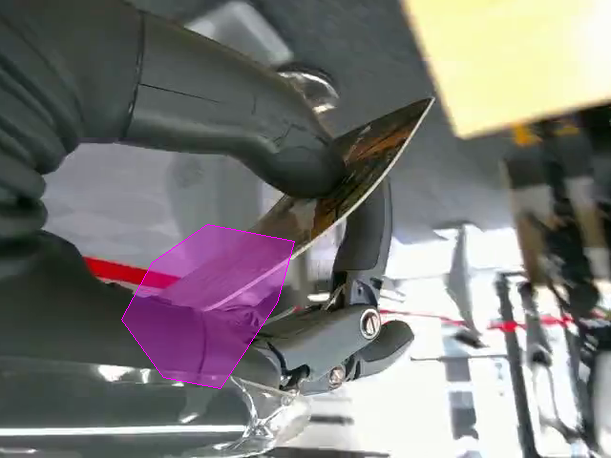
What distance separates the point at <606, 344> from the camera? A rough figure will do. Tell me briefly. Somewhere near 1.4 m.
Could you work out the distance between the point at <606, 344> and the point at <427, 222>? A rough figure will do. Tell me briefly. Just about 1.9 m.
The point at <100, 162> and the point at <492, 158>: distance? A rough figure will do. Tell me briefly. Straight line: 2.1 m.
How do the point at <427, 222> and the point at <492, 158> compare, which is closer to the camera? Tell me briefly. The point at <492, 158>, by the look of it.
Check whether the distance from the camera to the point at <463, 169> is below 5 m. yep
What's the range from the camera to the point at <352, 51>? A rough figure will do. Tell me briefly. About 1.4 m from the camera.
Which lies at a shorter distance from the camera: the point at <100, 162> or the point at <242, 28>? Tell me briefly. Going with the point at <242, 28>.
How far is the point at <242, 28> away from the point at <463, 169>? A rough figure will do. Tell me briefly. It comes to 1.6 m.
